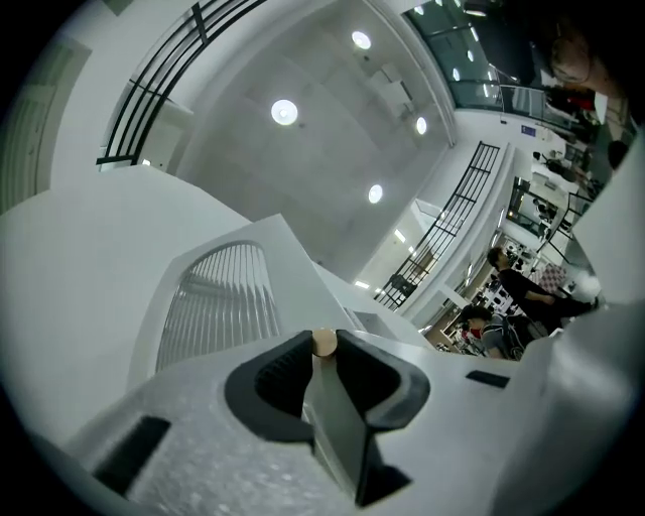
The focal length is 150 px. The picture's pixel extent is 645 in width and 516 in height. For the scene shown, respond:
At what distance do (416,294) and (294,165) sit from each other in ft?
16.799

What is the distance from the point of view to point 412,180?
5.523 metres

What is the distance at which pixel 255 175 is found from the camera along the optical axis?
3.791 metres

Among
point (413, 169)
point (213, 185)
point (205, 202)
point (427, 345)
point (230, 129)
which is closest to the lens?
point (205, 202)

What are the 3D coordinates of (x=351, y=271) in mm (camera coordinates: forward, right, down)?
(6701, 1289, 630)

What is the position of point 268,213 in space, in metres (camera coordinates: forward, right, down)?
(4.561, -1.699, -1.407)

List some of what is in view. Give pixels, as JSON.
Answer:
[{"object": "ribbed pane", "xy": [218, 302]}]

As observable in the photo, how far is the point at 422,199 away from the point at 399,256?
2858mm

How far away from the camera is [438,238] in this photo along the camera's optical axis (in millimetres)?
4248

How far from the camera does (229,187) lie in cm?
365.7

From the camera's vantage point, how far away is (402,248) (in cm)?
665.0

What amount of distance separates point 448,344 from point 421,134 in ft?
31.739

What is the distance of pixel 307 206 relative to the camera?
16.248 feet

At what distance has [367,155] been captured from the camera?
452.6cm

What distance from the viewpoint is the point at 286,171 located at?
406.8 cm

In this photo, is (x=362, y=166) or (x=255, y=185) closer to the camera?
(x=255, y=185)

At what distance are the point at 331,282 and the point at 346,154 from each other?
453.7cm

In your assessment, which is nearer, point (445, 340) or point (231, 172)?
point (231, 172)
